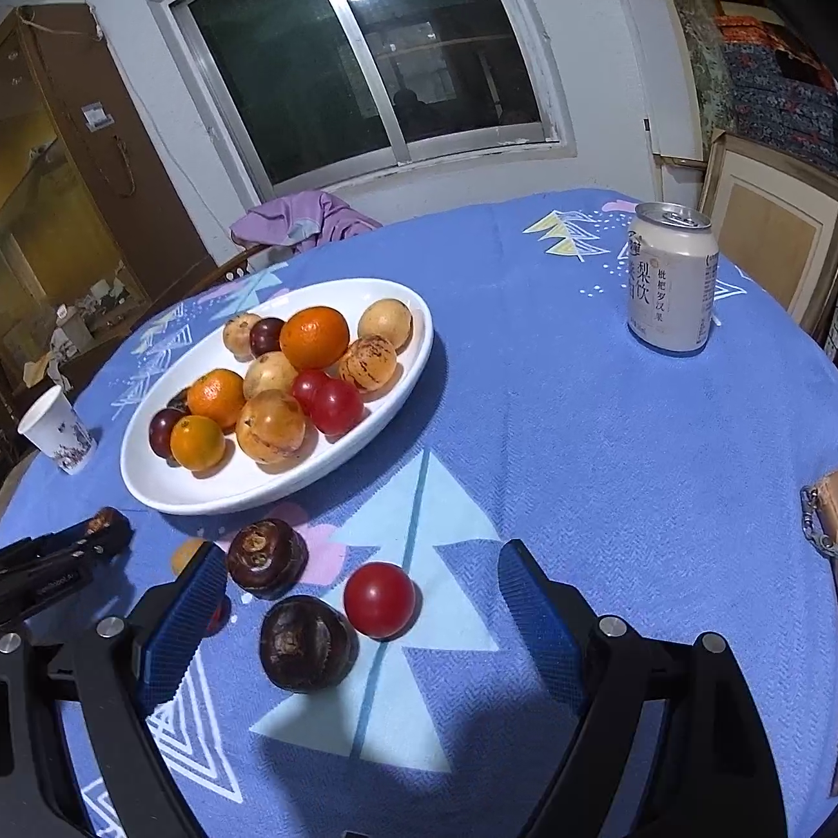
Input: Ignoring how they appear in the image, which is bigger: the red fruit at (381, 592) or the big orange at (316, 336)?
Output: the big orange
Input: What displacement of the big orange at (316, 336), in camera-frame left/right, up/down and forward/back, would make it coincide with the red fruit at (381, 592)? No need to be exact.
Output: 4 cm right, 12 cm down, 10 cm back
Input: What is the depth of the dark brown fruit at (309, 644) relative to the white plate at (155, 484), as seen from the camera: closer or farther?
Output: closer
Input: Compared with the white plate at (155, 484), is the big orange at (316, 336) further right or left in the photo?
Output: right
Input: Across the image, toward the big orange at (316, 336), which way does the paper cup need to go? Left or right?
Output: right
